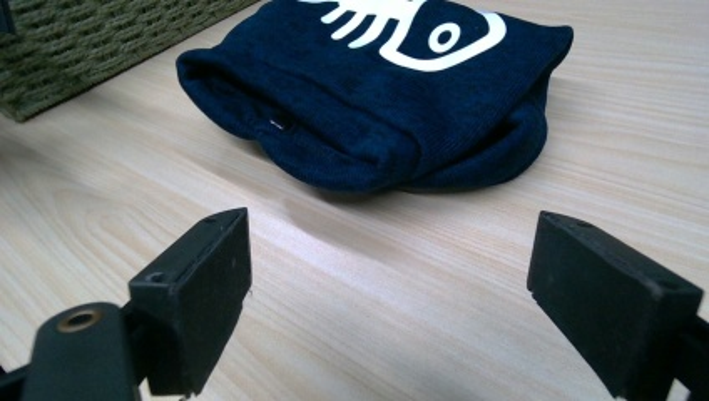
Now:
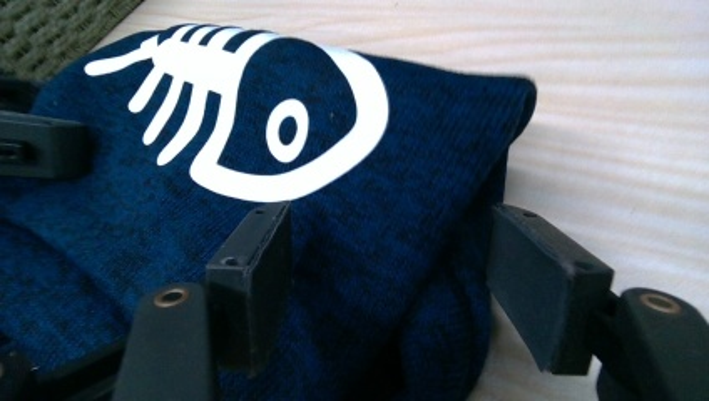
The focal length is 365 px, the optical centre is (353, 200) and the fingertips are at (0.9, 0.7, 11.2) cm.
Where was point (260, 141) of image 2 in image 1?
[424, 42]
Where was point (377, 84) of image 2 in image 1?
[499, 19]
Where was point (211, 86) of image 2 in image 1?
[391, 16]
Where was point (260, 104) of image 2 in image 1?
[427, 24]
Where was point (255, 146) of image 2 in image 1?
[420, 44]
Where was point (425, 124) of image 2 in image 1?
[525, 35]
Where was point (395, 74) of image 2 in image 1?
[507, 17]
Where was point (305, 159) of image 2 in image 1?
[455, 49]
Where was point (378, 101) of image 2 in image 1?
[501, 25]
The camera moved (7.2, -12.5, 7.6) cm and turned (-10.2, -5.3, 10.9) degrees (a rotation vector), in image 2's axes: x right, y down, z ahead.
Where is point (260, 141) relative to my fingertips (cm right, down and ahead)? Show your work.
In image 1: (424, 42)
Lens distortion: small
Corrected for the turn = (424, 42) rotated by (10.2, 5.3, -10.9) degrees = (427, -63)
Disparity in y = -63 − 141 = -204 px
Pixels from centre = -63 − 200 = -263 px
Depth = (focal length × move down − pixels from centre × move ahead) / disparity = (365 × (-12.5) − (-263) × 7.6) / (-204) = (-4562.5 − (-1998.8)) / (-204) = -2563.7 / (-204) = 12.6 cm
Right of the camera = (x − centre x) × depth / focal length = (260 − 353) × 12.6 / 365 = -3.2 cm
Down from the camera = (y − centre y) × depth / focal length = (141 − 200) × 12.6 / 365 = -2.0 cm
Offset = (right, down, depth) − fingertips = (-3.2, -2.0, 12.6) − (0.9, 0.7, 11.2) = (-4.1, -2.7, 1.4) cm
Would closing now pinch that exact spot? no
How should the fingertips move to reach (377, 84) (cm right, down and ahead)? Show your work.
In image 1: (499, 19)
Lens distortion: small
Corrected for the turn = (499, 19) rotated by (10.2, 5.3, -10.9) degrees = (510, -114)
Disparity in y = -114 − 84 = -198 px
Pixels from centre = -114 − 200 = -314 px
Depth = (focal length × move down − pixels from centre × move ahead) / disparity = (365 × (-12.5) − (-314) × 7.6) / (-198) = (-4562.5 − (-2386.4)) / (-198) = -2176.1 / (-198) = 11.0 cm
Right of the camera = (x − centre x) × depth / focal length = (377 − 353) × 11.0 / 365 = 0.7 cm
Down from the camera = (y − centre y) × depth / focal length = (84 − 200) × 11.0 / 365 = -3.5 cm
Offset = (right, down, depth) − fingertips = (0.7, -3.5, 11.0) − (0.9, 0.7, 11.2) = (-0.2, -4.2, -0.2) cm
Would closing now pinch that exact spot? no
